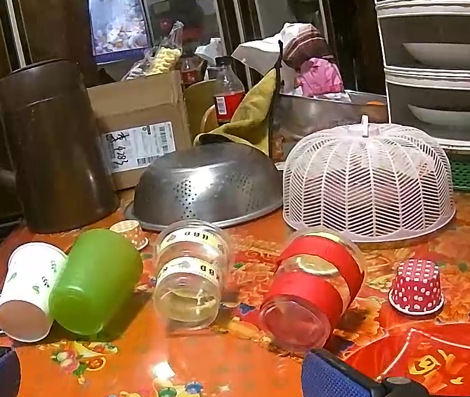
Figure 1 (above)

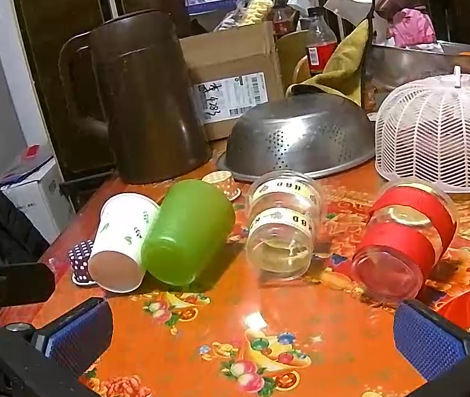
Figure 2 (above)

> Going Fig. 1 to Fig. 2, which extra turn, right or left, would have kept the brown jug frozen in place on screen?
right
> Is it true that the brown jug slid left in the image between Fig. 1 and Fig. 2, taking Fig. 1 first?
no
